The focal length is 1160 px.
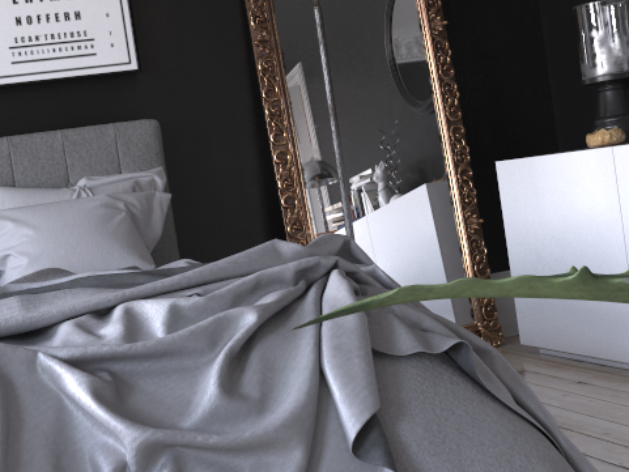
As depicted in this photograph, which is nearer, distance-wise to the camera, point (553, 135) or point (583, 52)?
point (583, 52)

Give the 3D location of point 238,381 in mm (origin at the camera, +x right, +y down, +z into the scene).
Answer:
(-168, 322, 2566)

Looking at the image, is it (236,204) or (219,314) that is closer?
(219,314)

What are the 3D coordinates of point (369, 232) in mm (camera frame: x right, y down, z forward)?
(258, -19, 5463)

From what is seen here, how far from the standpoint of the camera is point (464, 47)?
5799 mm

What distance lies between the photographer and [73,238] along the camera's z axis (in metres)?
4.41

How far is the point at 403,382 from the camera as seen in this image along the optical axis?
2.65 metres

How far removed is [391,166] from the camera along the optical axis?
18.1ft

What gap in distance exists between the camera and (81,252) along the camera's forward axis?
4.38m

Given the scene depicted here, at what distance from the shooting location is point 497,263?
5.86m

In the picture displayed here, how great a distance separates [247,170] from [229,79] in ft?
1.43

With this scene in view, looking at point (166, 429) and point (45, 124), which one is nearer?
point (166, 429)

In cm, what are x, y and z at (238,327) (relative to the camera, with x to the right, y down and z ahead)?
(-17, 21, 264)

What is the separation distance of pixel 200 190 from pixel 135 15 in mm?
850

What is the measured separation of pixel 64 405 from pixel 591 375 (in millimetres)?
2672

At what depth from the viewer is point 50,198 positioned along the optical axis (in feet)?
15.7

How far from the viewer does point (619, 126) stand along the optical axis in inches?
199

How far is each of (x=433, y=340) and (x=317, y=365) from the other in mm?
340

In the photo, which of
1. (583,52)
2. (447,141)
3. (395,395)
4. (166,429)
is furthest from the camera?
(447,141)

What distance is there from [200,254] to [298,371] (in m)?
2.83

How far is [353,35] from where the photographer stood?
5520 millimetres

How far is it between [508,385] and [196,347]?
0.80 m

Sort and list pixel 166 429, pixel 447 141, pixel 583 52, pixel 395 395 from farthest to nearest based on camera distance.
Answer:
pixel 447 141
pixel 583 52
pixel 395 395
pixel 166 429
